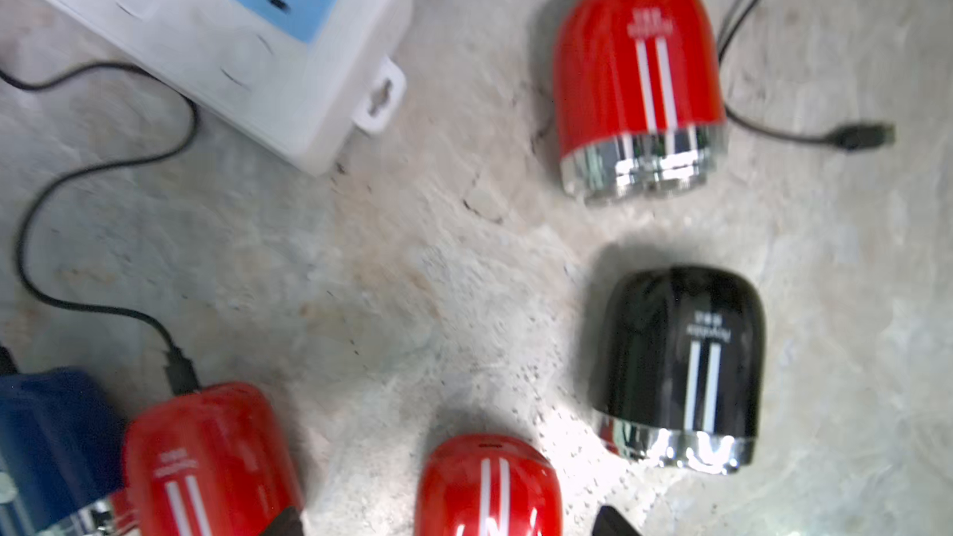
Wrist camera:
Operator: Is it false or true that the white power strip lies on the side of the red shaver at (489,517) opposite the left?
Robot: False
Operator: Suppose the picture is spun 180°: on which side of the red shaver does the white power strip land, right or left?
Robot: Right
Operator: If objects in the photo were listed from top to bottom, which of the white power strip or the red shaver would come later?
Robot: The red shaver
